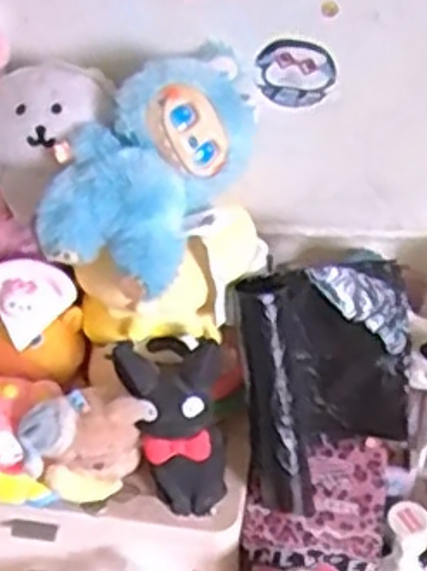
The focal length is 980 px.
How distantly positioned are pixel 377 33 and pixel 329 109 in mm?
62

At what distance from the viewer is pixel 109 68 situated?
594mm

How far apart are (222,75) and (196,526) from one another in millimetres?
275

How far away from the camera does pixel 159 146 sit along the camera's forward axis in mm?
552

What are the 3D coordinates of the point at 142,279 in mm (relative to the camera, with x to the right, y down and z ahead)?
(-39, -3, 532)

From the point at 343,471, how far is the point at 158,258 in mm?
205

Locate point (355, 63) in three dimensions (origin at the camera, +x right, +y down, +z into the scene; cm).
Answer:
(8.4, -13.2, 58.6)

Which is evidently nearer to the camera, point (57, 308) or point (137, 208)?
point (137, 208)

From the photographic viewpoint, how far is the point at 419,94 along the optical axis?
600 millimetres

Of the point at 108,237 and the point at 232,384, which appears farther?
the point at 232,384

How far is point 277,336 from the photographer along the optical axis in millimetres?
565

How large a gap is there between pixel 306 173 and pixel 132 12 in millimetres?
160

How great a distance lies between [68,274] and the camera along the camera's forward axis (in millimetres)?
610

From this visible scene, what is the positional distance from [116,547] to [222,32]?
1.066ft

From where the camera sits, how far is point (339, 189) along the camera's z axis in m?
0.661

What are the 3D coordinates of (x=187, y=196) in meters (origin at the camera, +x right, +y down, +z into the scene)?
(-0.015, -0.051, 0.561)

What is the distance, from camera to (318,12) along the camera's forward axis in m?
0.560

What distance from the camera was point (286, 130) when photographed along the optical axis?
62.8cm

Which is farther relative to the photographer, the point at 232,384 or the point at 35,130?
the point at 232,384

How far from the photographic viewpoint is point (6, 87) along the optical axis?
22.69 inches

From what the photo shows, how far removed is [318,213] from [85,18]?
20.8cm
